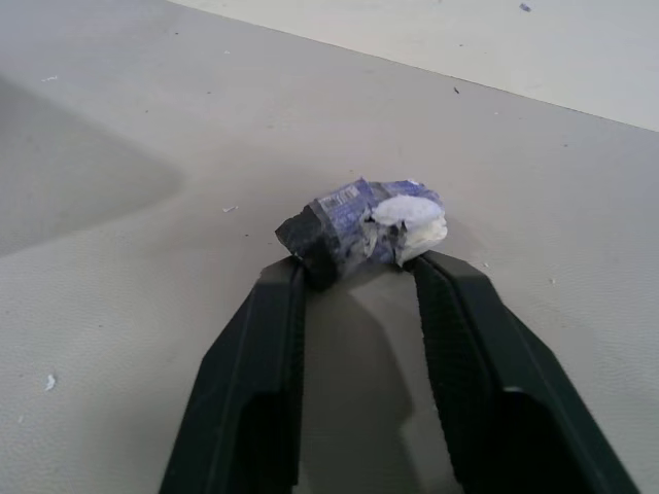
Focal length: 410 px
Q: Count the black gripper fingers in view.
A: Two fingers.
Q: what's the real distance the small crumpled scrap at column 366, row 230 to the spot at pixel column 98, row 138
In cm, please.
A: 10.1 cm
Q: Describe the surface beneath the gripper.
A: It is a plain, light grey surface with small specks and bits of debris scattered on it.
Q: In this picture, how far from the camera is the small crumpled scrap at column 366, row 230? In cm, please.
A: 9.4 cm
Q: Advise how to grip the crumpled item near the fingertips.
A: Close the fingers gently around its middle so that it doesn't tear or get crushed.
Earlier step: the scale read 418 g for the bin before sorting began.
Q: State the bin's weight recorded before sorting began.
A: The bin weighed 418 g before sorting began.
